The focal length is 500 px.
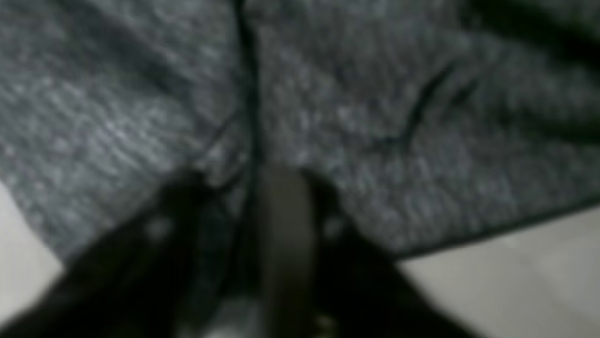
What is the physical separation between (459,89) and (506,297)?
46mm

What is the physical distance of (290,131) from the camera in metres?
0.117

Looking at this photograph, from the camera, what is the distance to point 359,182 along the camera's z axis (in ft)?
0.375

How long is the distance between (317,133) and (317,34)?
22 millimetres

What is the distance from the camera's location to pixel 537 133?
0.366ft

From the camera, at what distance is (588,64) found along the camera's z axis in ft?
0.361

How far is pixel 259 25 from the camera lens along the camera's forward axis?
12.1 centimetres

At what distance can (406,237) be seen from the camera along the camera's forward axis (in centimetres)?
11.3

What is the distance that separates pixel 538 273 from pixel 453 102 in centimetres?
4.1

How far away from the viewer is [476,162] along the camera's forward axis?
0.113m

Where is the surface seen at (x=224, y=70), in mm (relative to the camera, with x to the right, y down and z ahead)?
(-18, -23, 119)

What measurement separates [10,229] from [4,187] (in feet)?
0.040

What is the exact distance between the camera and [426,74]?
0.114 m

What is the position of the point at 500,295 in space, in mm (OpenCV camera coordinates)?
(43, 28, 113)

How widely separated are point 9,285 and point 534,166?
5.37 inches

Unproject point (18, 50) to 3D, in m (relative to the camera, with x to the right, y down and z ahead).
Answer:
(-0.077, -0.033, 0.132)

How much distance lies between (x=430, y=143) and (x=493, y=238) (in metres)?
0.025

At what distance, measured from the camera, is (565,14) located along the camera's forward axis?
0.109 meters
